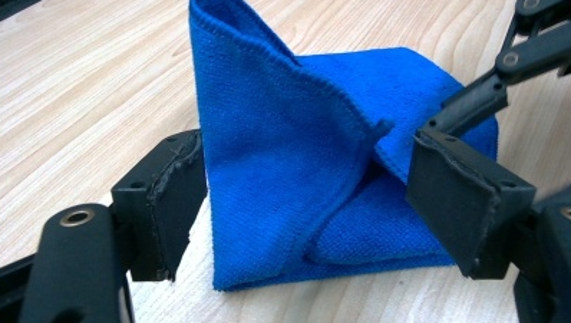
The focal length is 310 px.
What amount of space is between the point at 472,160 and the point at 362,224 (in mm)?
66

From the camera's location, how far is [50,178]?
19.2 centimetres

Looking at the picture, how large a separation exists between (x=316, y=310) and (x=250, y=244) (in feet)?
0.142

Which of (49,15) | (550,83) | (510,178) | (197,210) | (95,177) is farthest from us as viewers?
(49,15)

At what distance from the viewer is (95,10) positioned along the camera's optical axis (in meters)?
0.295

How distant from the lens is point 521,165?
0.179 meters

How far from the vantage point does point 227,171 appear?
163mm

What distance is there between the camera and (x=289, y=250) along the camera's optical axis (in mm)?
136

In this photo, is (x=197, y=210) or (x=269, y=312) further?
(x=269, y=312)

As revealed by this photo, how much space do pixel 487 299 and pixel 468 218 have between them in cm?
9.4

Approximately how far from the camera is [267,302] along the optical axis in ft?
0.483

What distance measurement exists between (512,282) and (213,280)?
0.143 metres

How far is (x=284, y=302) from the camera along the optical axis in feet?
0.481

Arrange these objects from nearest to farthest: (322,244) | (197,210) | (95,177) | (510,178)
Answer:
(510,178), (197,210), (322,244), (95,177)

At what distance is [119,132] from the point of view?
20.9cm

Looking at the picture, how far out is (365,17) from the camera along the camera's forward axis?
265 millimetres

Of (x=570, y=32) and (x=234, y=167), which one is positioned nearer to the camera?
(x=570, y=32)

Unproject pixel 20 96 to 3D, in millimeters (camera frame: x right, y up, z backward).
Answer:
(-200, 49, -234)

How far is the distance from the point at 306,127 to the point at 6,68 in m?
0.270

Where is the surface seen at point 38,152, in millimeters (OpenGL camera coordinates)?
(-163, 6, -204)

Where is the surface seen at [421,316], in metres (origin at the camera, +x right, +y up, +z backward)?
(0.061, -0.070, -0.140)

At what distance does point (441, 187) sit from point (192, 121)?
0.546 feet

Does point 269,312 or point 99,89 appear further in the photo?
point 99,89
